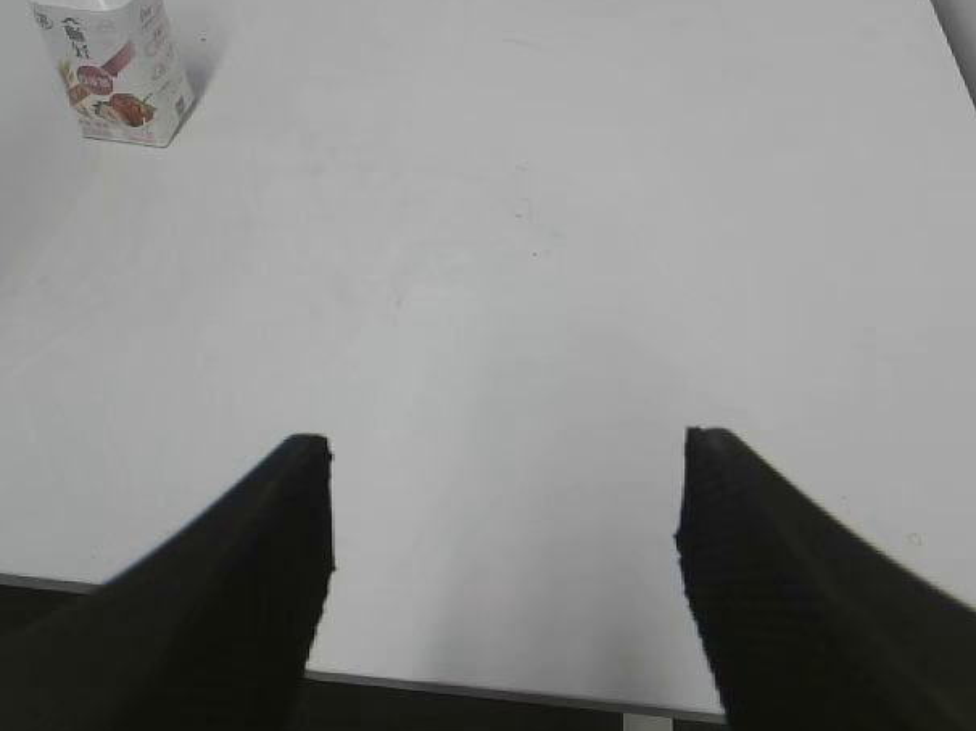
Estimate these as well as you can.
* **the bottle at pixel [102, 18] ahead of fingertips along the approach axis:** 33.6 centimetres
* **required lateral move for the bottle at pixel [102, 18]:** Left
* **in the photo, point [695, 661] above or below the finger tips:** Below
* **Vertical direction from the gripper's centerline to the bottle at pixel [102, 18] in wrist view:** Up
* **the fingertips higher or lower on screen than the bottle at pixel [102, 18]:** Lower
